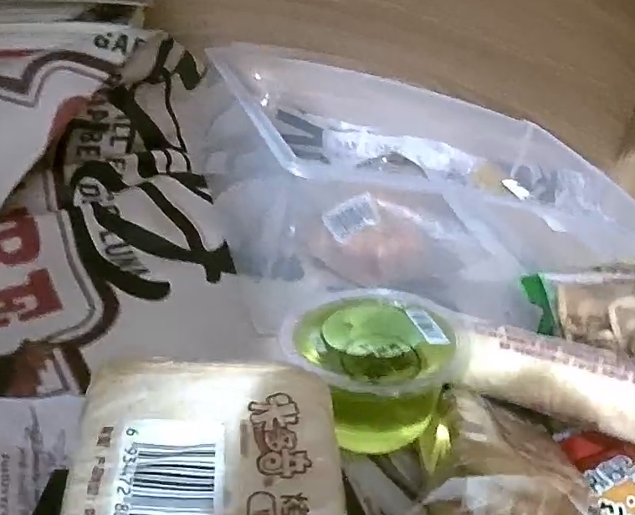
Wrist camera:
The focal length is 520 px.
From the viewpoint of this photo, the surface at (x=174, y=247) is 8.8 inches away.
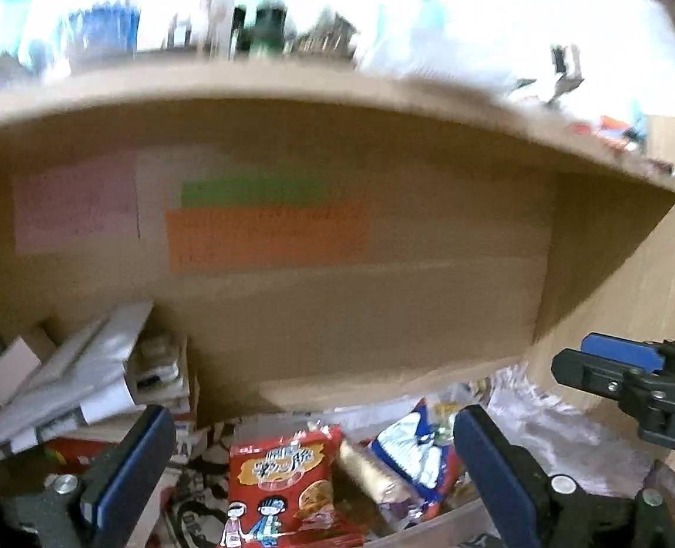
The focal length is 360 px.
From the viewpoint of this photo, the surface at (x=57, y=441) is 9.2 inches away.
